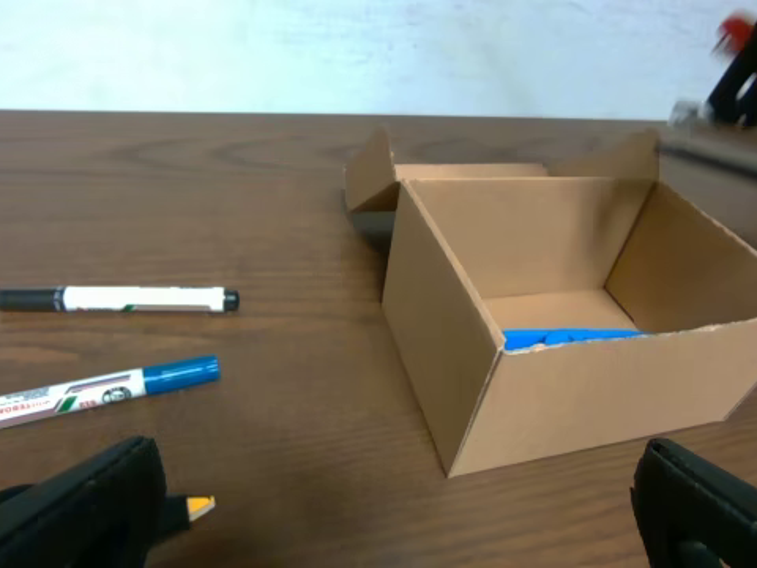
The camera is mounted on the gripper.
how far from the box at 540,245 are the gripper tips right now
Roughly 29 cm.
how far from the black cap at 29,298 are the gripper tips right now
Roughly 30 cm.
